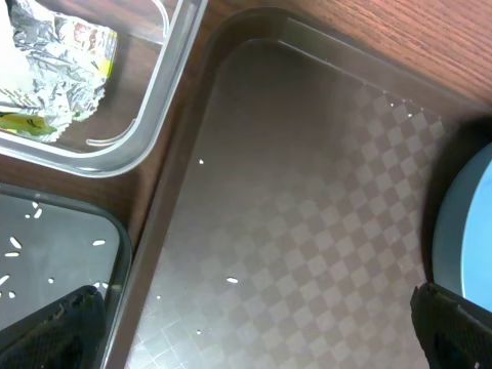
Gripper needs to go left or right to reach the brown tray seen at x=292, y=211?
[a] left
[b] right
[b]
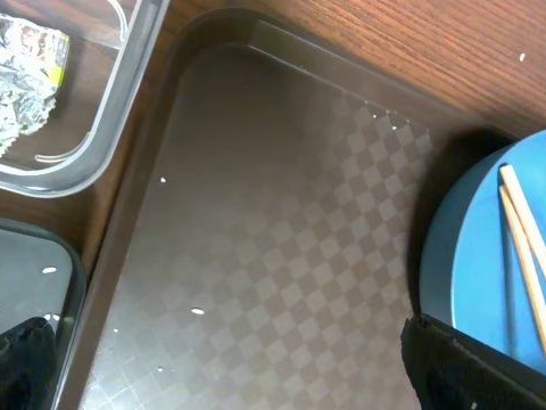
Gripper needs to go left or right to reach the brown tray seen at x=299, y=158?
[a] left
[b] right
[b]
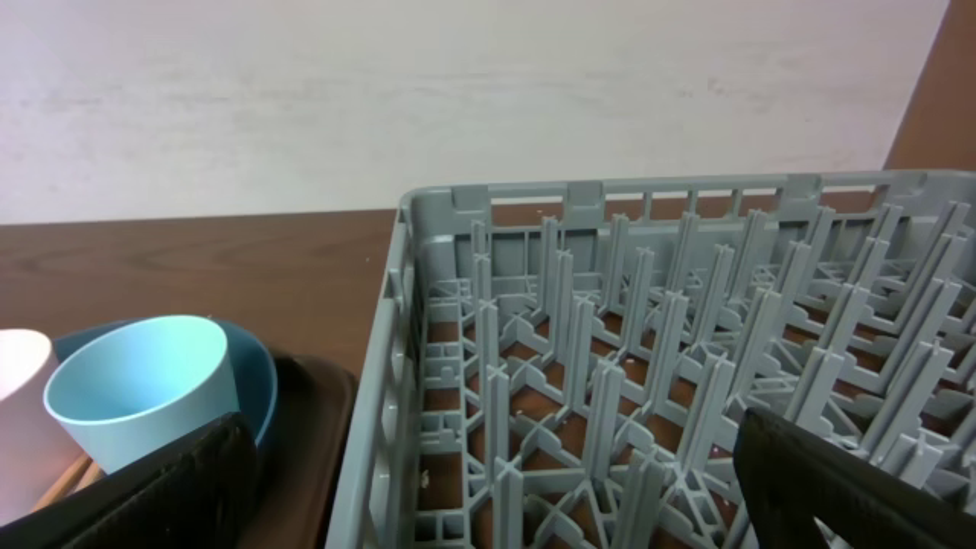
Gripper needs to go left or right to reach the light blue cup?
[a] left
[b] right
[a]
